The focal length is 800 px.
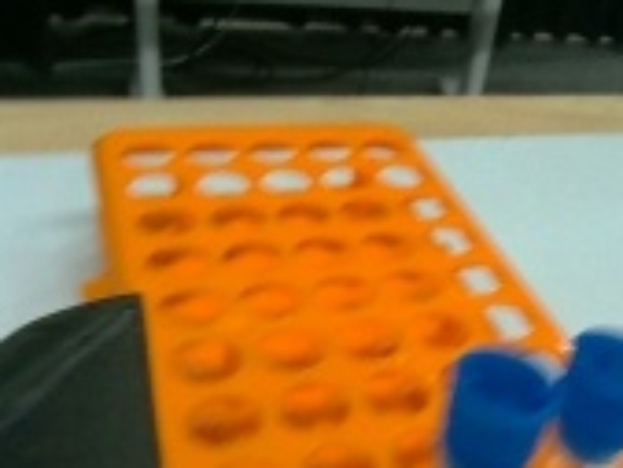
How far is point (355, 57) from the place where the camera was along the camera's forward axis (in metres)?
2.217

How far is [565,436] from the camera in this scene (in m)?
0.126

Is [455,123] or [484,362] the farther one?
[455,123]

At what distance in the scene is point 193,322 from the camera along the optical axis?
23.4 cm

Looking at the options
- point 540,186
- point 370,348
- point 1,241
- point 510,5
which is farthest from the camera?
point 510,5

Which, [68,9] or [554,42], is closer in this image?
[68,9]

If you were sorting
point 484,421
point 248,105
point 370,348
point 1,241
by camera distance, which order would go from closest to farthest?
point 484,421 < point 370,348 < point 1,241 < point 248,105

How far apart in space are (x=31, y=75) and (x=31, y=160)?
1.633 meters

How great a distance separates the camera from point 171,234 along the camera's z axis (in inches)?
10.82

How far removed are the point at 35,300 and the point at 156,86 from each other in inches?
59.78

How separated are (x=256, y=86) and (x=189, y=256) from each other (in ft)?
5.854

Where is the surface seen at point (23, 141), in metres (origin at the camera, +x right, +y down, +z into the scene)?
(-0.140, -0.045, 0.438)

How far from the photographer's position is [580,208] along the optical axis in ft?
1.321

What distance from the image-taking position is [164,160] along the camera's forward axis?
314 mm

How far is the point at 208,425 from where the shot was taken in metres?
0.202

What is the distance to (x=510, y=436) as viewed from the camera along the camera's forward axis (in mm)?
109

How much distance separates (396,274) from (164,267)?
0.071 meters

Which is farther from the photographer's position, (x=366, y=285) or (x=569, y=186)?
(x=569, y=186)

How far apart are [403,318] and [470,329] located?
20 mm

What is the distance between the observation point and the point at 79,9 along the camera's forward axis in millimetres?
2182

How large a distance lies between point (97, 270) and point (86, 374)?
0.252m

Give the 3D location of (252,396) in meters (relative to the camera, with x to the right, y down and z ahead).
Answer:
(-0.014, 0.041, 0.207)

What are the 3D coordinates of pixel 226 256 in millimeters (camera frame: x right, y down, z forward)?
(-25, 7, 261)
